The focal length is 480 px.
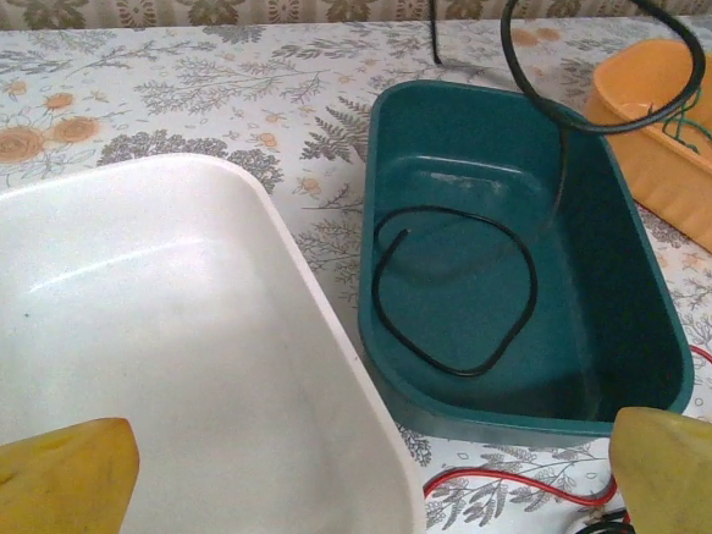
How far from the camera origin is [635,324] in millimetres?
259

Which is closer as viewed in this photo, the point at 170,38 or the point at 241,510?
the point at 241,510

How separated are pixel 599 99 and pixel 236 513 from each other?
37.2 centimetres

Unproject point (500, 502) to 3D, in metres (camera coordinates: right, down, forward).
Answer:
(0.073, 0.119, 0.238)

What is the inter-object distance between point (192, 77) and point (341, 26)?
17.4cm

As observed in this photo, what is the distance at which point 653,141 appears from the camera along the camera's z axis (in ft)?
1.107

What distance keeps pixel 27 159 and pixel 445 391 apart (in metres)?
0.322

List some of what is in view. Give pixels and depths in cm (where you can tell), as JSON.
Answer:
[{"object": "white tray", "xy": [150, 336], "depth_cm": 26.5}, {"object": "red cable", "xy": [506, 477]}, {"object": "orange tray", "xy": [677, 152], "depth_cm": 32.9}]

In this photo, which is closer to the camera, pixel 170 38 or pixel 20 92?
pixel 20 92

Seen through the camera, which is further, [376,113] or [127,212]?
[376,113]

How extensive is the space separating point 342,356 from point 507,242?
18.5 centimetres

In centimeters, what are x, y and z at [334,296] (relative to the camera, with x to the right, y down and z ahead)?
(-1.4, 1.8, 29.8)

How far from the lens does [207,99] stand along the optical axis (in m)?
0.395

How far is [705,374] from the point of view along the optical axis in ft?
0.975

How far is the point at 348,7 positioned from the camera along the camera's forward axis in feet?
1.651

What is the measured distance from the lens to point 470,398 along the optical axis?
0.266 metres

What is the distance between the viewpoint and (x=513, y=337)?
0.957 feet

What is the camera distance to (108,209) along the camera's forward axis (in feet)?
0.871
